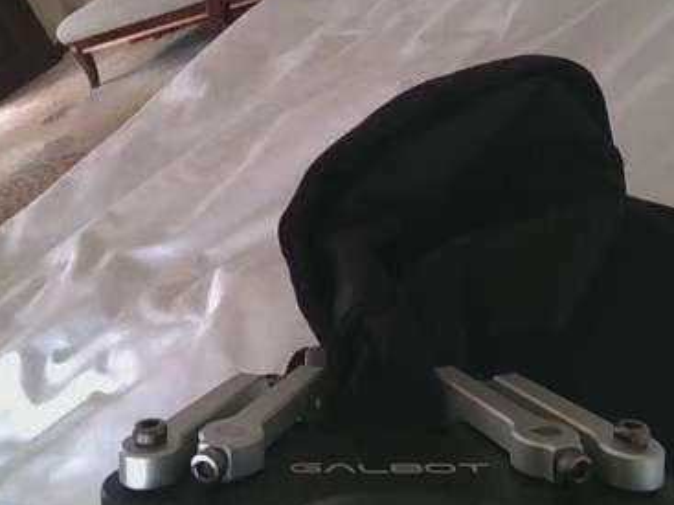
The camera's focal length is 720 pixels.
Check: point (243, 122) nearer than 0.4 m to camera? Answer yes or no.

No

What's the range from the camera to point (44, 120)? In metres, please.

3.669 m

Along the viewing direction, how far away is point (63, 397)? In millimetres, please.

482 mm

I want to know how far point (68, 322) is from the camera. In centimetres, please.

53.0 cm

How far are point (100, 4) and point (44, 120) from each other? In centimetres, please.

66.8 cm

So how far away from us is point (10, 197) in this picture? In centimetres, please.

290.6 cm

